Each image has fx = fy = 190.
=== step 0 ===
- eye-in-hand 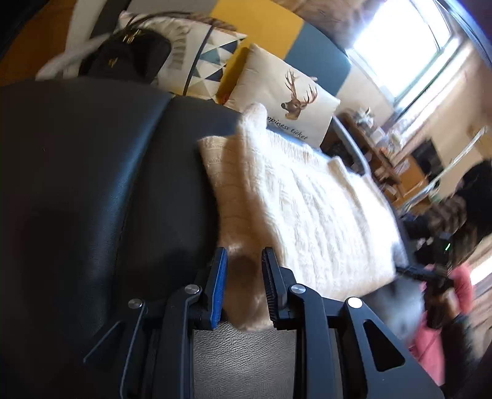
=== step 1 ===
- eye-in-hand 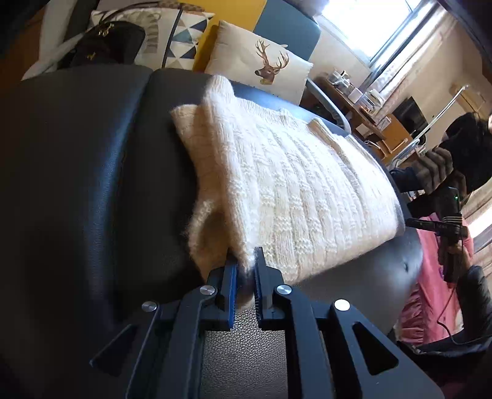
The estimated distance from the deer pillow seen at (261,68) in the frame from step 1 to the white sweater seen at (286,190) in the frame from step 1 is 68.2 centimeters.
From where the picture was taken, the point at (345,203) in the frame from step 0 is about 22.5 centimeters away.
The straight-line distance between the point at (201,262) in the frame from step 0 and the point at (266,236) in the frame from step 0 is 5.7 centimeters.
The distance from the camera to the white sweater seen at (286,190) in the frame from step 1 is 15.7 centimeters.
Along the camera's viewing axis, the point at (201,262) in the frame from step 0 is 14.5 centimeters out.
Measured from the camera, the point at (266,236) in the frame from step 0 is 12.9 centimeters away.
